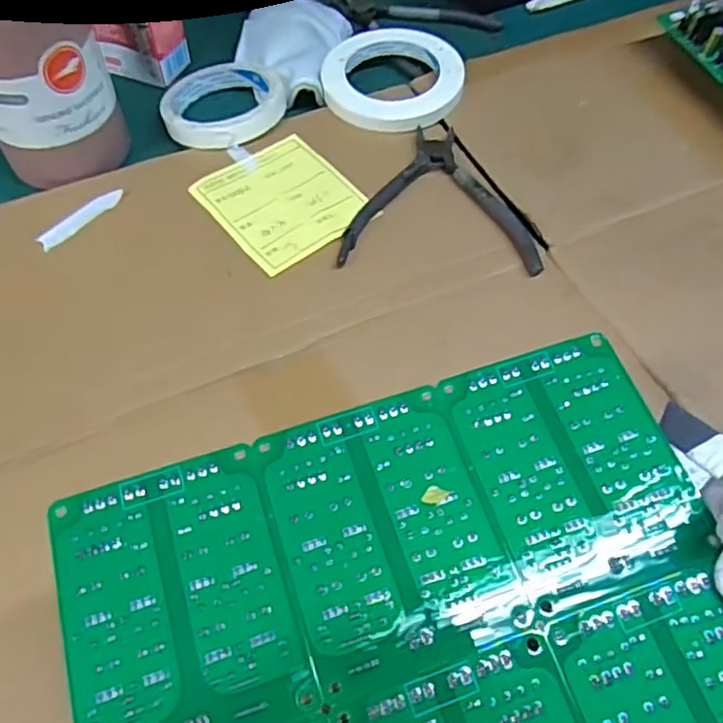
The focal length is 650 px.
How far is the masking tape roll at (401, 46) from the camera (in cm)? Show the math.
Edge pixels: (320, 80), (465, 80)
Real size across the line of sight ≈ 11.7 cm
Size in the image = 465 − 320 = 145 px
Distance from the camera = focal length × real size / size in the image = 650 × 11.7 / 145 = 52.4 cm
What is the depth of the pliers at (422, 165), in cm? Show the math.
Edge pixels: (336, 260), (542, 260)
Real size across the line of sight ≈ 14.6 cm
Size in the image = 542 − 336 = 206 px
Distance from the camera = focal length × real size / size in the image = 650 × 14.6 / 206 = 46.1 cm
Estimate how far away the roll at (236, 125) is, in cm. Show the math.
Edge pixels: (162, 121), (284, 87)
Real size across the line of sight ≈ 10.0 cm
Size in the image = √((284 − 162)² + (121 − 87)²) = 127 px
Distance from the camera = focal length × real size / size in the image = 650 × 10.0 / 127 = 51.2 cm
